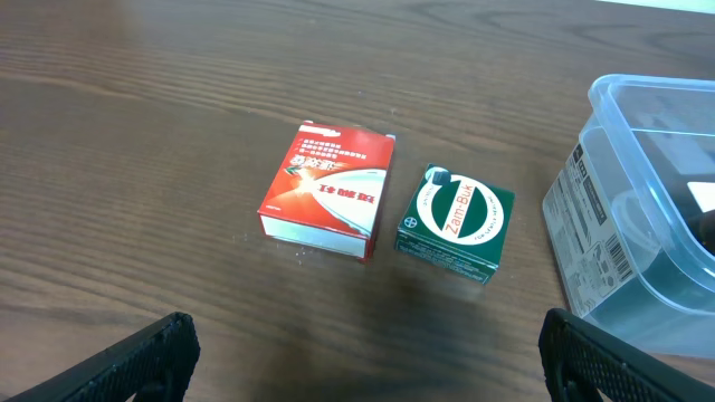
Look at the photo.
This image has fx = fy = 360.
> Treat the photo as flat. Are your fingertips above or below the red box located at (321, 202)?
below
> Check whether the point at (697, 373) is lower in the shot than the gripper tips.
yes
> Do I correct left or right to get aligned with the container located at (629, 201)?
right
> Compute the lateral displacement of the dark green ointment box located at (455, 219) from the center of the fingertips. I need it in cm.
6.0 centimetres right
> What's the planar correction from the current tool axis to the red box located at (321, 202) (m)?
0.024 metres left / 0.028 metres down
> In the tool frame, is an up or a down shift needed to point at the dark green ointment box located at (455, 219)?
down
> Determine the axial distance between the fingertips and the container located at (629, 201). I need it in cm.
around 7.5 centimetres
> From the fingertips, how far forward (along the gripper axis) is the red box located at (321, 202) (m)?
around 0.132 metres
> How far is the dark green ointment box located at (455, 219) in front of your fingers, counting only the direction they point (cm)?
around 12.8 centimetres
